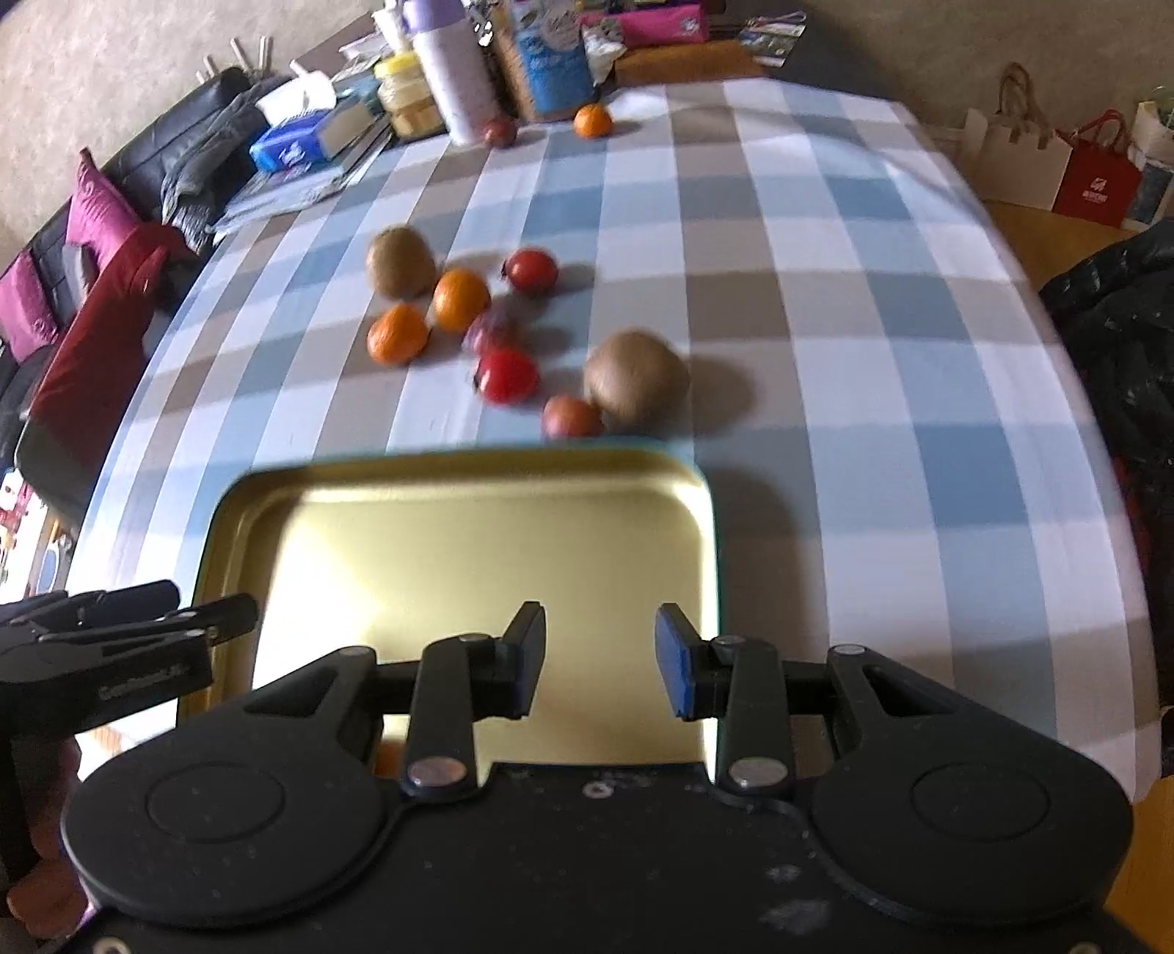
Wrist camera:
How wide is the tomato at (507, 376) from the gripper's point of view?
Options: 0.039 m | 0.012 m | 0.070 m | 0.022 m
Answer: 0.039 m
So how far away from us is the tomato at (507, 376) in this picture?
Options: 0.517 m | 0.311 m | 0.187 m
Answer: 0.311 m
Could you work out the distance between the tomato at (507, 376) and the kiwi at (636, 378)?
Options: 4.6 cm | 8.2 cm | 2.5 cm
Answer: 8.2 cm
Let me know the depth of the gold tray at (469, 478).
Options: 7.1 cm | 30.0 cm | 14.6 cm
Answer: 30.0 cm
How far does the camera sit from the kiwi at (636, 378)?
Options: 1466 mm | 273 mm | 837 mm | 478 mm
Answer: 273 mm
